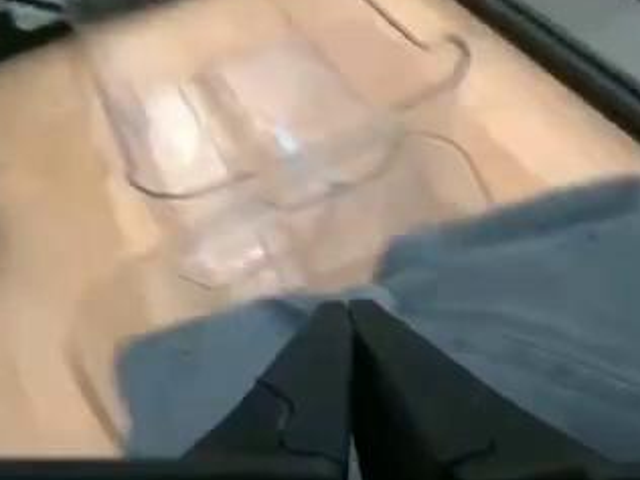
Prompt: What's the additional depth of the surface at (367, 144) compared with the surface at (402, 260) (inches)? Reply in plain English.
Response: I'd say 7.7 inches.

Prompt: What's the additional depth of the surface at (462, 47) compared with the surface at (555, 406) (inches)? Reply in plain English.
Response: I'd say 12.1 inches.

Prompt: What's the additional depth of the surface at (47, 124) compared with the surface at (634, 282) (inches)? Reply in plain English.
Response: I'd say 12.6 inches.

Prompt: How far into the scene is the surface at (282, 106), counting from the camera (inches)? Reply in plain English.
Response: About 18.2 inches.

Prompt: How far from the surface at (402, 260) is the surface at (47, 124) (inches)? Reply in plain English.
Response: roughly 14.7 inches

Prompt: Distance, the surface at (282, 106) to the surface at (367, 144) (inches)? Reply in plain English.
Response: My estimate is 3.1 inches.

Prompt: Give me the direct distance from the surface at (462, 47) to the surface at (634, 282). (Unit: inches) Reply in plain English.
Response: I get 13.1 inches.

